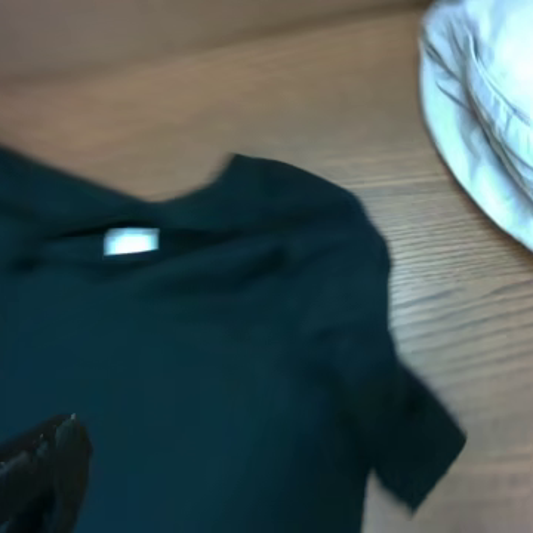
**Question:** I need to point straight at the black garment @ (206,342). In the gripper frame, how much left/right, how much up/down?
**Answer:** left 3.3 inches, down 5.3 inches

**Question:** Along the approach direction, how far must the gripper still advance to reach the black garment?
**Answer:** 9.3 inches

